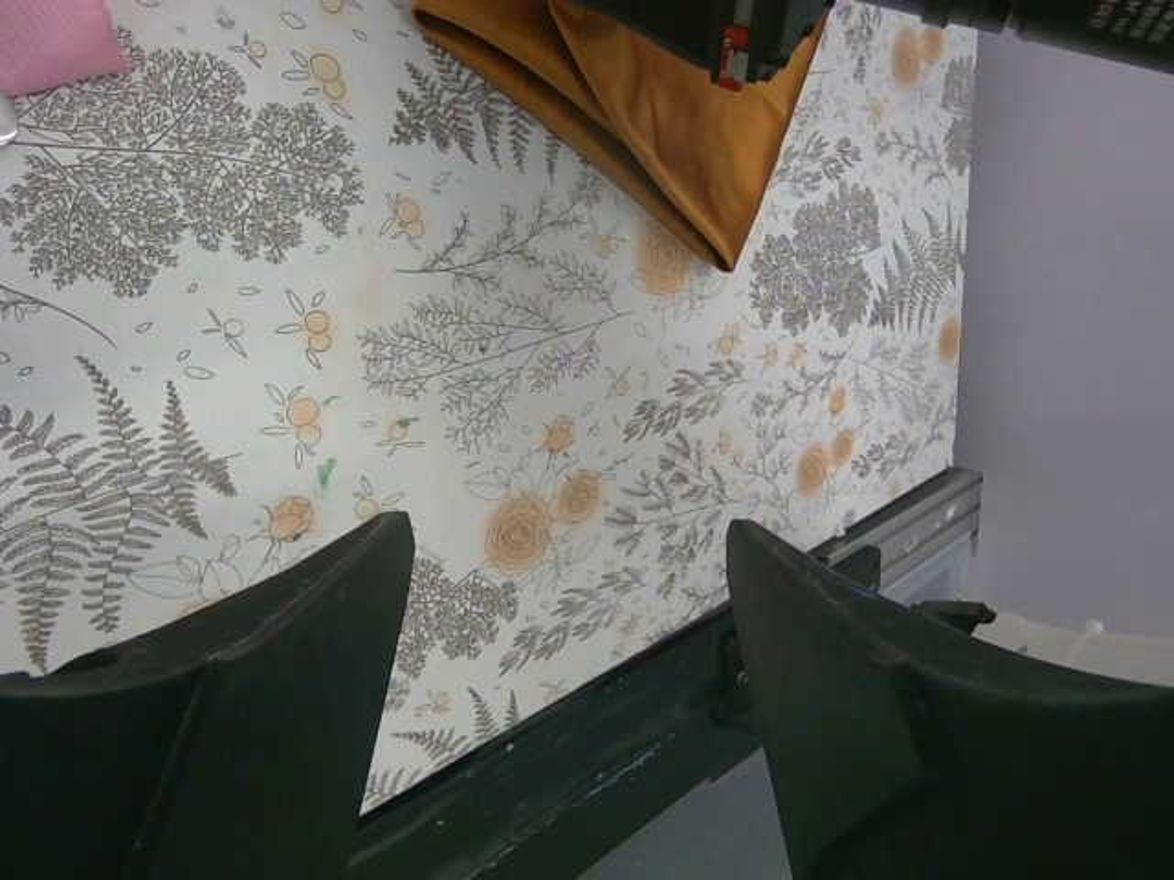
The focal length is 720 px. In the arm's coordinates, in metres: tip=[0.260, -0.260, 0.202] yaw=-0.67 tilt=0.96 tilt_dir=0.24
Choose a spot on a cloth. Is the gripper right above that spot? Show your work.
Cloth: at (686, 145)
Spot straight below the gripper: (270, 432)
Gap right in the picture ≈ 0.214 m
Gap up in the picture ≈ 0.135 m
Picture right, in the arm's axes = (cos(yaw), sin(yaw)) = (cos(-0.67), sin(-0.67)) = (0.784, -0.621)
Picture up, in the arm's axes = (-sin(yaw), cos(yaw)) = (0.621, 0.784)
Move = gap right × picture right + gap up × picture up = 0.214 × (0.784, -0.621) + 0.135 × (0.621, 0.784) = (0.252, -0.027) m
Goal = tip + move = (0.260, -0.260) + (0.252, -0.027) = (0.512, -0.287) m
Distance to move = √(0.252² + (-0.027)²) = 0.253 m
Lined up (within 0.02 m)? 0.253 ≥ 0.02, so no
